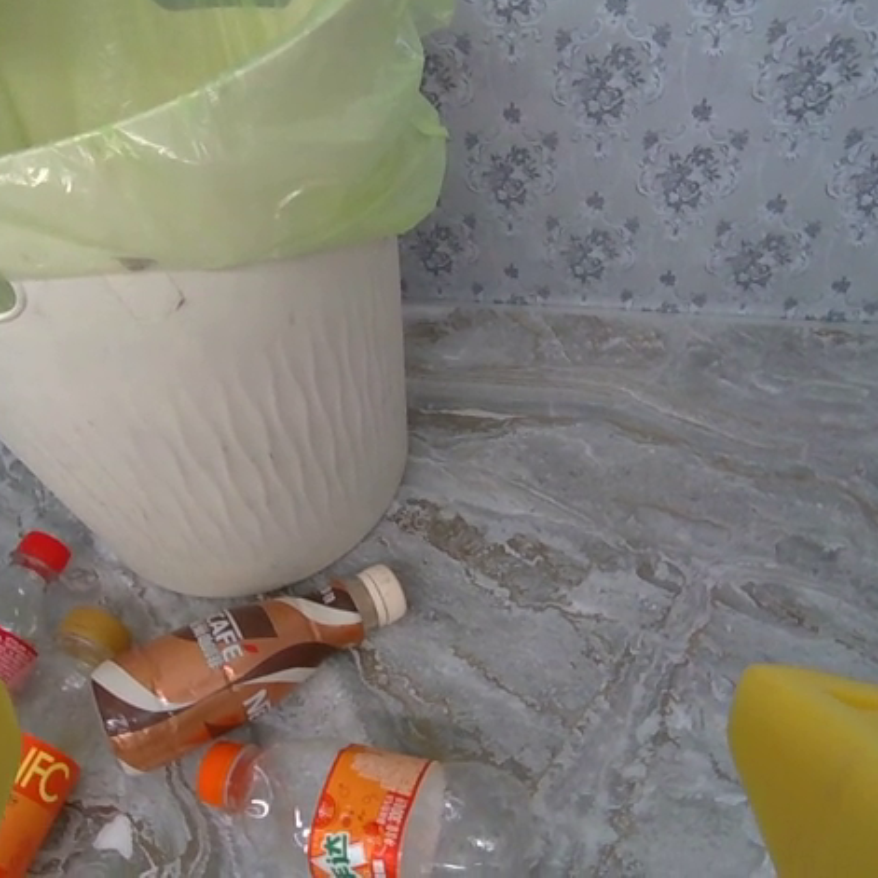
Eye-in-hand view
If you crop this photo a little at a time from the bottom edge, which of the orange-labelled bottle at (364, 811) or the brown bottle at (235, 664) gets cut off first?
The orange-labelled bottle.
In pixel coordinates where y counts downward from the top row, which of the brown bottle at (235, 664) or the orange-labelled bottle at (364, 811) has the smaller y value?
The brown bottle.
